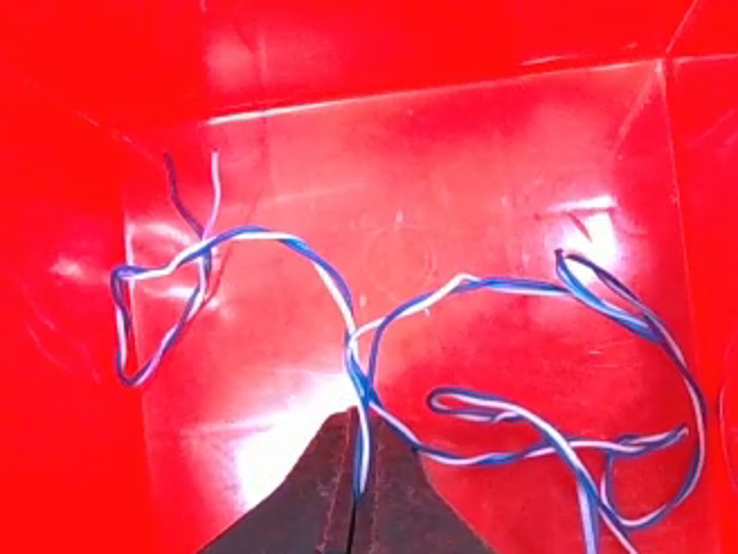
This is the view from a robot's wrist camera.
range to the point at (588, 120): 5.8 inches.
the point at (520, 519) distance to camera: 5.7 inches.
the point at (358, 172) range from camera: 6.0 inches.
range the point at (588, 120) to the point at (520, 519): 2.7 inches.
the point at (442, 57) z-depth: 5.6 inches.
the point at (667, 25) distance from viewpoint: 5.3 inches.
the point at (93, 429) depth value: 5.3 inches.
